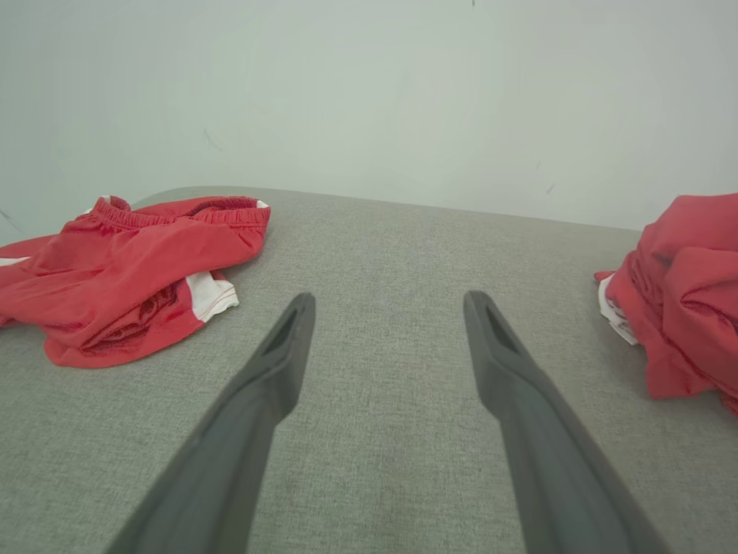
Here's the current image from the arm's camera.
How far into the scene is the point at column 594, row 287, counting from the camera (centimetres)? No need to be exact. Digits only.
32
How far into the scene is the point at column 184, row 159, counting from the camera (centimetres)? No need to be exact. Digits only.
69
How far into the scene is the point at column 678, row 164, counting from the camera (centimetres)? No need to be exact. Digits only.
60
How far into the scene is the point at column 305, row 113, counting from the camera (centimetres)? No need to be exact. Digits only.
63
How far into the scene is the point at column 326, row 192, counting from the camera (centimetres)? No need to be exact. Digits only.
69
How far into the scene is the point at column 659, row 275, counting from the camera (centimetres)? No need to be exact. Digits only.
23
